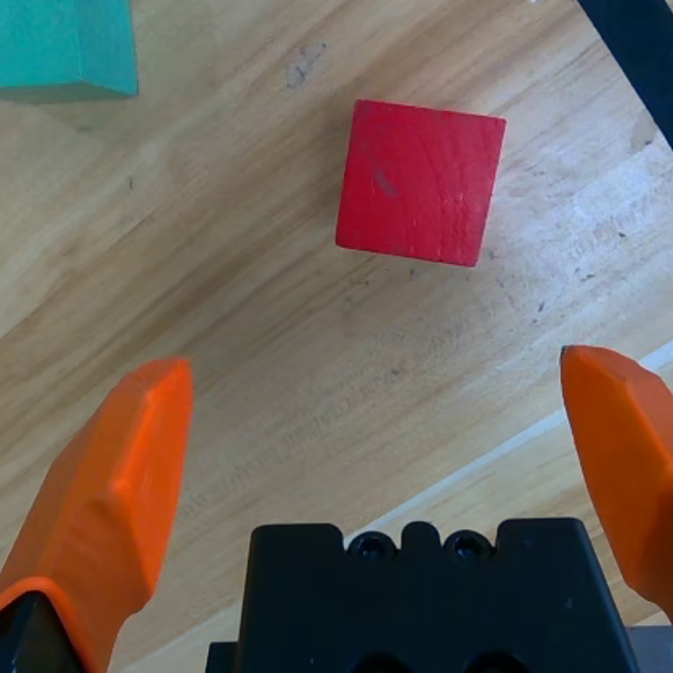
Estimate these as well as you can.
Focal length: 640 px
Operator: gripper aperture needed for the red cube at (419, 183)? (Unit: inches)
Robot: The estimated width of the red cube at (419, 183) is 1.6 inches.
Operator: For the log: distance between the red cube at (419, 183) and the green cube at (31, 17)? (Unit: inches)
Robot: The direct distance between the red cube at (419, 183) and the green cube at (31, 17) works out to 4.5 inches.
